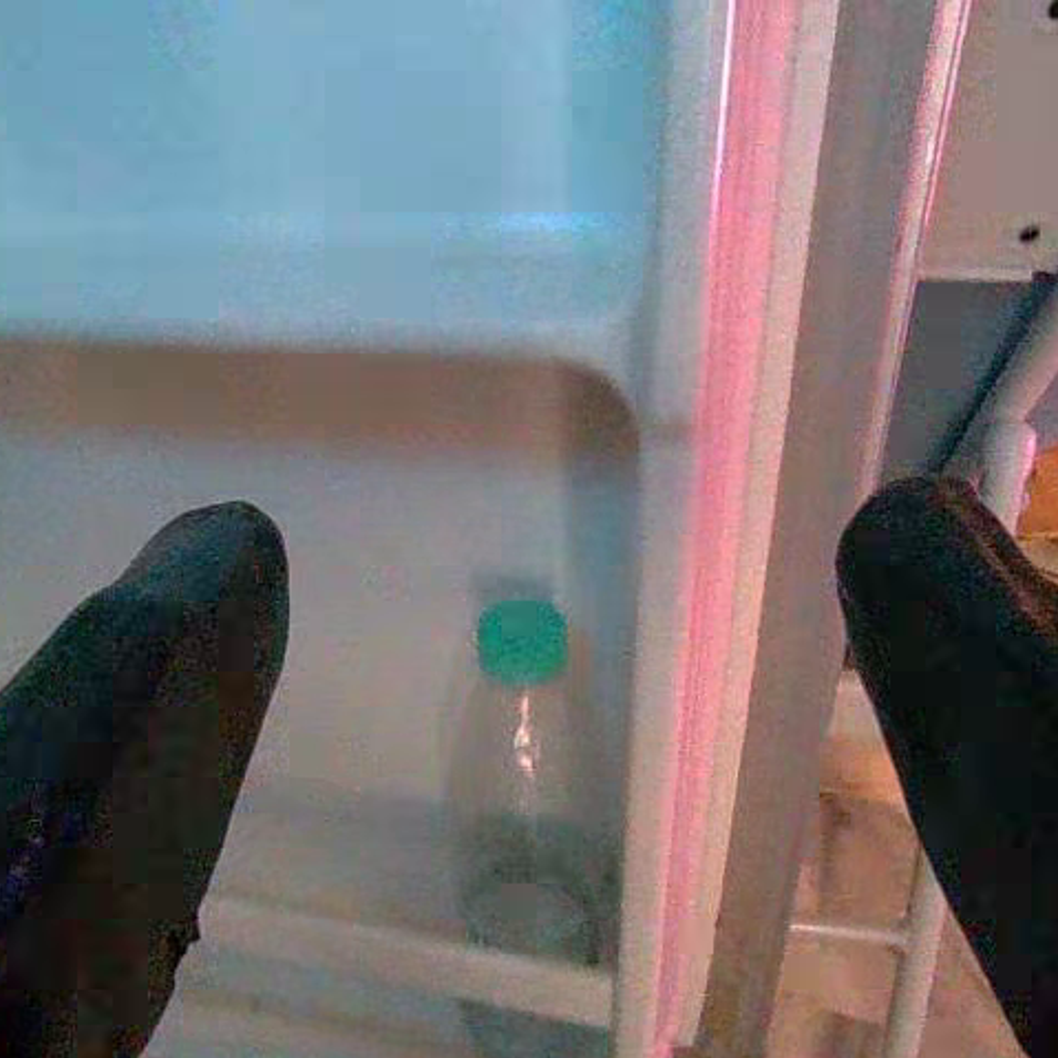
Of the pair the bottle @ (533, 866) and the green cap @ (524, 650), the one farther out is the bottle.
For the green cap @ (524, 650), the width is 2.7 cm.
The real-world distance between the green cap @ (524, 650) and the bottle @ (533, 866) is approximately 10.4 cm.
